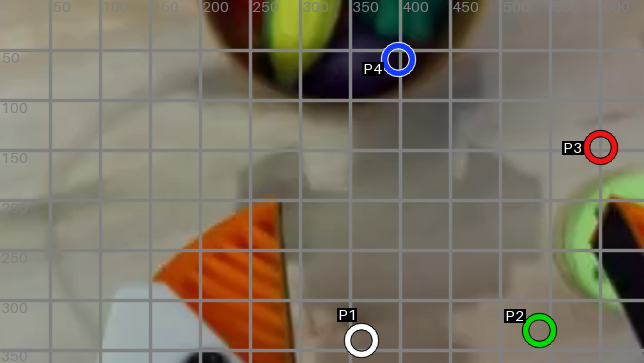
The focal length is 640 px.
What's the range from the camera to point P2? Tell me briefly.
Maybe 41.3 centimeters.
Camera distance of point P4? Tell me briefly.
It's 37.5 centimeters away.
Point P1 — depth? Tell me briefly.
Point P1 sits about 41.1 centimeters away.
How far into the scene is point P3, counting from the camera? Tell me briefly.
Estimated at 42.4 centimeters.
